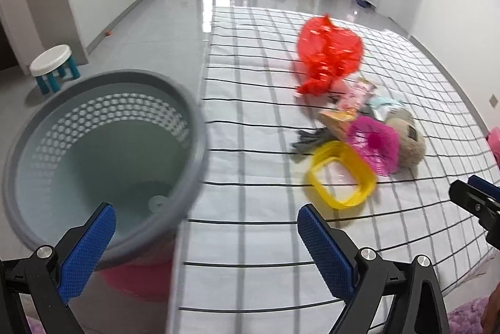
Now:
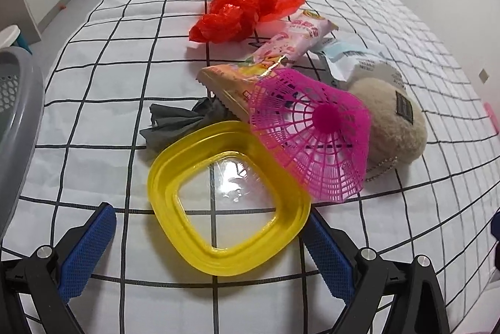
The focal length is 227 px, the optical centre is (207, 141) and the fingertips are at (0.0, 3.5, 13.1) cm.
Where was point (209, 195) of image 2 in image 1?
[328, 177]
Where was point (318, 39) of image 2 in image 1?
[367, 96]
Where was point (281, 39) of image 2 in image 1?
[351, 97]
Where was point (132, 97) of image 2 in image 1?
[273, 124]
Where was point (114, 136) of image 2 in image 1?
[271, 146]
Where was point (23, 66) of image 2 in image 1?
[184, 91]
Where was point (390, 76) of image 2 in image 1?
[405, 116]
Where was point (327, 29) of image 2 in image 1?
[371, 89]
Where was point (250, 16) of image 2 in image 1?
[331, 79]
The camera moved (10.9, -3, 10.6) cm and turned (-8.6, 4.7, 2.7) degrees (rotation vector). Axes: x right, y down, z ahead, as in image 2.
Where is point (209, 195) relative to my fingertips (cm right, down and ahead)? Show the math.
Match in image 1: (328, 177)
Lens distortion: too large to triangulate
Estimated depth ≈ 12.1 cm
Right of the camera = (x - centre x) × depth / focal length = (209 - 207) × 12.1 / 227 = 0.1 cm
Down from the camera = (y - centre y) × depth / focal length = (195 - 141) × 12.1 / 227 = 2.9 cm
From the fingertips = (right, down, depth) - fingertips = (0.1, 2.9, 12.1) - (0.0, 3.5, 13.1) = (0.1, -0.6, -1.0) cm
Between the fingers? yes
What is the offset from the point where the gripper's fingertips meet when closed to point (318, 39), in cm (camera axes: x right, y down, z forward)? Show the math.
Match in image 1: (367, 96)
Lens distortion: too large to triangulate
Estimated depth ≈ 13.8 cm
Right of the camera ≈ 8.0 cm
Down from the camera ≈ -7.3 cm
From the fingertips = (right, down, depth) - fingertips = (8.0, -7.3, 13.8) - (0.0, 3.5, 13.1) = (8.0, -10.8, 0.7) cm
Between the fingers? no
